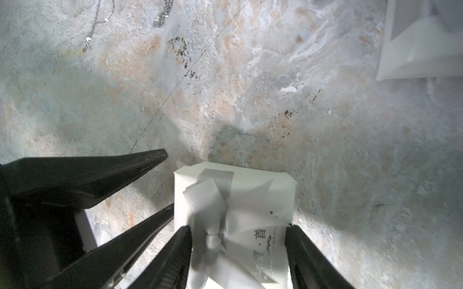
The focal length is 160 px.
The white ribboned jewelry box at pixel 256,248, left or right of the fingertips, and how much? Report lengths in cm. 1.1cm right
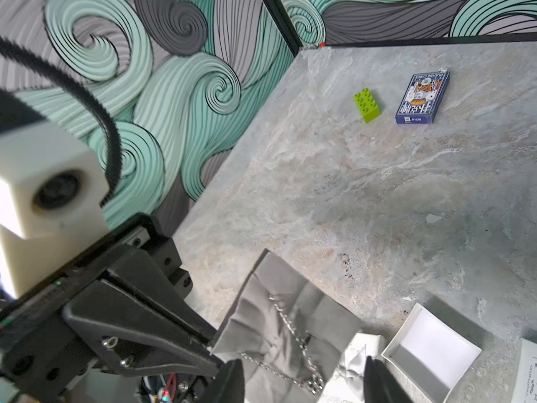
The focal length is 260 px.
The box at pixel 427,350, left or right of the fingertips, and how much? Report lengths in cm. 15.2cm right
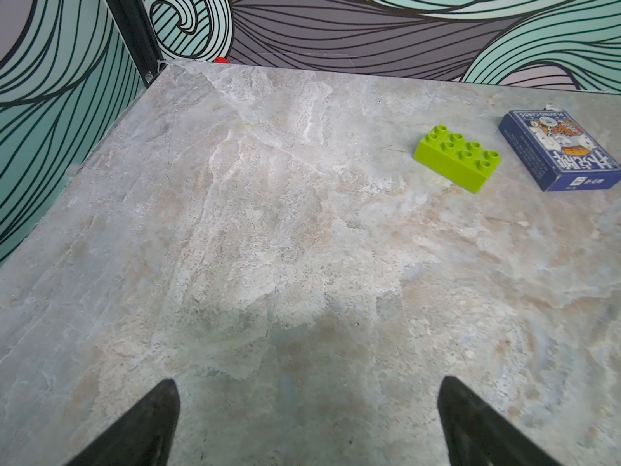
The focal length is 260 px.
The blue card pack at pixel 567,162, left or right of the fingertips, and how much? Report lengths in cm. 22.7cm right
